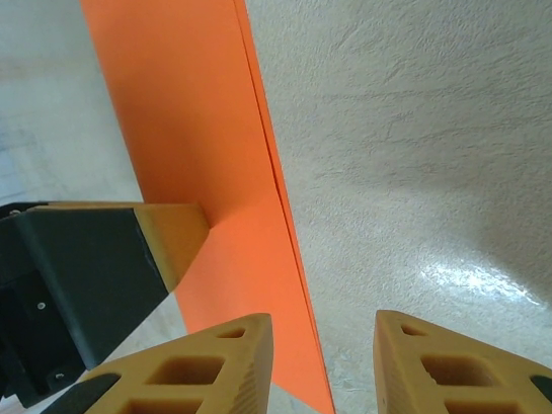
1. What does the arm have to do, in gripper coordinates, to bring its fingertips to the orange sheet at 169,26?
Left: 2.6 in, up: 2.3 in, forward: 4.2 in
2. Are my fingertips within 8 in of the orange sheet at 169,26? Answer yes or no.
Yes
